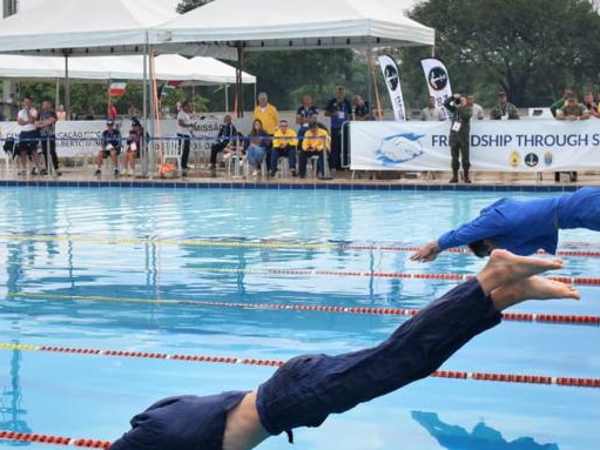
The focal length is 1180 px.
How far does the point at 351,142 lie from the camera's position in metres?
21.5

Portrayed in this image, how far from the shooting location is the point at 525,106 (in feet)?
175

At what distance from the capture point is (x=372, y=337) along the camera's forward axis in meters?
7.91

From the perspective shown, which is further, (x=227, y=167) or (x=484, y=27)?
(x=484, y=27)

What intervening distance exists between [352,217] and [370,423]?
33.6 ft

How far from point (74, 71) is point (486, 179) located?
13668 mm

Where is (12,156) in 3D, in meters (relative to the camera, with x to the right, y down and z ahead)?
(-6.37, -1.51, 26.17)

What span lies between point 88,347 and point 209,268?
3.67 m

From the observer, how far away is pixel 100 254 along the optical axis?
12.5 meters

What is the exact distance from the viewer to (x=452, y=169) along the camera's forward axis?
20318mm

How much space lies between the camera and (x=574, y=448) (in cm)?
542

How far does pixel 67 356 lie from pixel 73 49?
1817cm

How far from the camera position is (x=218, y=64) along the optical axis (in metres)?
34.2

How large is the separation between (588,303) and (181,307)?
3.19m

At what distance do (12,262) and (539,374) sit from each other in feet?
21.7

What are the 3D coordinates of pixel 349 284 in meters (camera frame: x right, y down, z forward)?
(0.43, 0.52, 10.22)

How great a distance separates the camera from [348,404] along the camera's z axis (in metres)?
3.39

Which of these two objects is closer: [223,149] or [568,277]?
[568,277]

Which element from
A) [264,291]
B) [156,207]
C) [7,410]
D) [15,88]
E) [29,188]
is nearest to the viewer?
[7,410]

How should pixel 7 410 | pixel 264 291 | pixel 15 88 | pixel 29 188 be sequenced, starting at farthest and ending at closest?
pixel 15 88, pixel 29 188, pixel 264 291, pixel 7 410

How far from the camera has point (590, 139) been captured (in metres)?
19.4

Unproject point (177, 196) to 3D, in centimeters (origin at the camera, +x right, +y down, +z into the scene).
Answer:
(-212, -49, 2048)
